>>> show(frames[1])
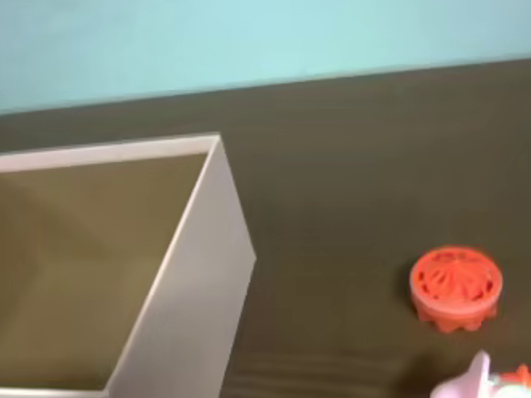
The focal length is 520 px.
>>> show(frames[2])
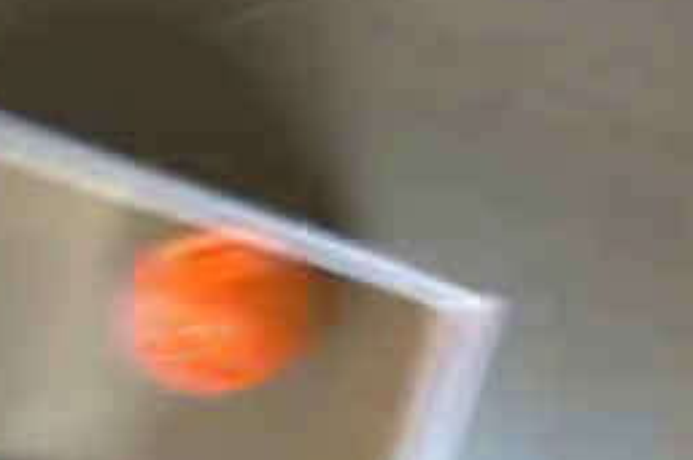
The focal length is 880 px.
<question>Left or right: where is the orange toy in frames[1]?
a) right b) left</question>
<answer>a</answer>
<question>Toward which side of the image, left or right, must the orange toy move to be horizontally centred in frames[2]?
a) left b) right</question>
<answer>b</answer>
